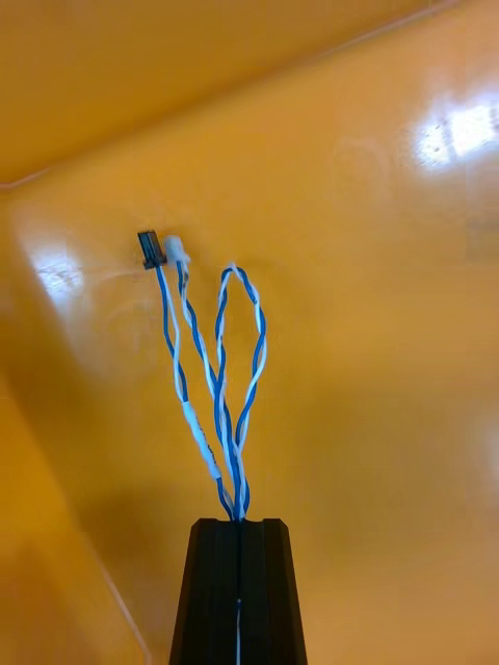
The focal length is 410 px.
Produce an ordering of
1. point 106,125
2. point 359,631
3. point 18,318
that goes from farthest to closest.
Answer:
point 359,631, point 18,318, point 106,125

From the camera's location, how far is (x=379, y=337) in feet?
0.43

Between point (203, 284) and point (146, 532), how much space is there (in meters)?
0.09

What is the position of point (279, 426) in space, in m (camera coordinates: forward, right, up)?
(0.138, 0.013, -0.032)

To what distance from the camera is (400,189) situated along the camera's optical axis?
0.404 feet

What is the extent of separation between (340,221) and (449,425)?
7.8cm

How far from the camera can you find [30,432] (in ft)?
0.45

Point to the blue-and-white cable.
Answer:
[220, 353]

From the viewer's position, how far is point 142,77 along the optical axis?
0.306 ft

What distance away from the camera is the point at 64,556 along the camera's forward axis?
0.14m

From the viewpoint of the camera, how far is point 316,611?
0.15 m

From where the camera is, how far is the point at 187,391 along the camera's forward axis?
136 millimetres

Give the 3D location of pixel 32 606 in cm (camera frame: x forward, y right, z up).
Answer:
(11.8, -6.1, -8.0)

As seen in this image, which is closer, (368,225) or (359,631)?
(368,225)

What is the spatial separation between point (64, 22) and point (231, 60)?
0.04 m

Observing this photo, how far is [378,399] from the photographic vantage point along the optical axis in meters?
0.14

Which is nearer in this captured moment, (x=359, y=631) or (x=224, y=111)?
(x=224, y=111)

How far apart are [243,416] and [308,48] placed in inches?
4.31
